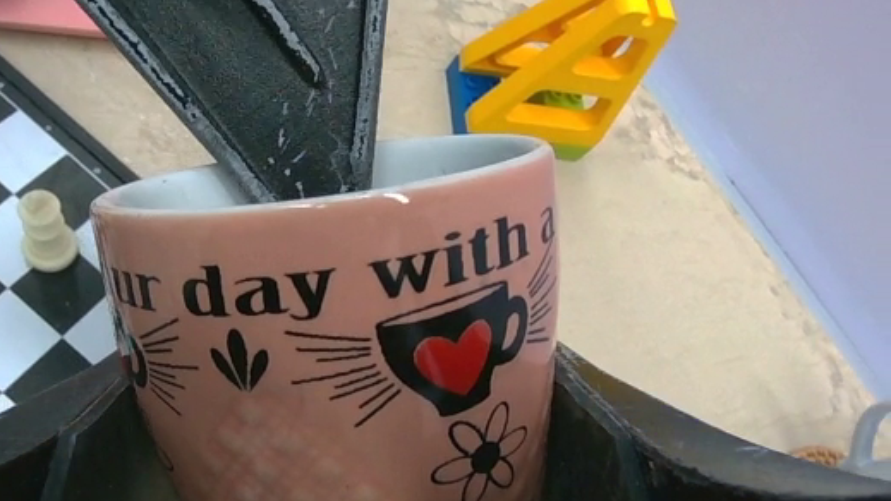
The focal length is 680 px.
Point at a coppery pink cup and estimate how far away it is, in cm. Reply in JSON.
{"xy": [339, 359], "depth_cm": 7.7}
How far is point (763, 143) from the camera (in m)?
0.518
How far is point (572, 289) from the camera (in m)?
0.443
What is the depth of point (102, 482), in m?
0.087
